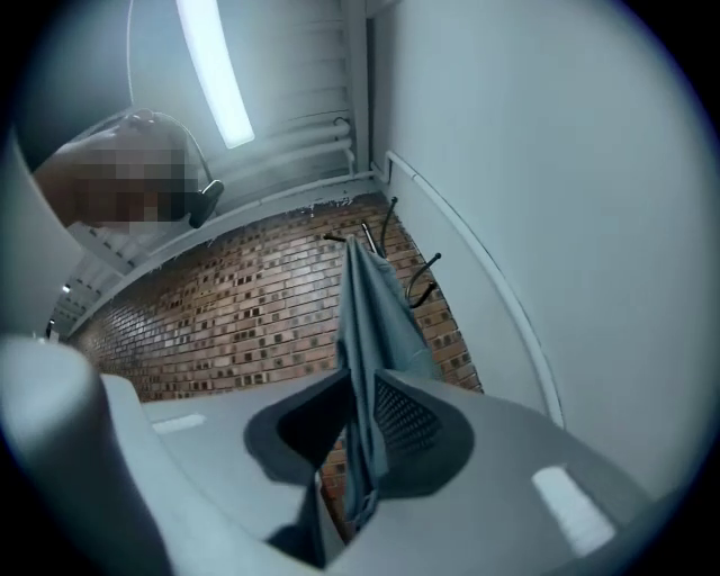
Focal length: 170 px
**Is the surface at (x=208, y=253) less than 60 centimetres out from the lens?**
No.

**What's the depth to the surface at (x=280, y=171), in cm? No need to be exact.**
137 centimetres.

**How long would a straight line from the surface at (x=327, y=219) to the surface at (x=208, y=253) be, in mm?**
1066 millimetres.

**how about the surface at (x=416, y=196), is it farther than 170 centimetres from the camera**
No.

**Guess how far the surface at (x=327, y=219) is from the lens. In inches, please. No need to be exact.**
48 inches.

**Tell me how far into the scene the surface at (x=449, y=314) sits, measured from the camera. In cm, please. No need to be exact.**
86 centimetres.

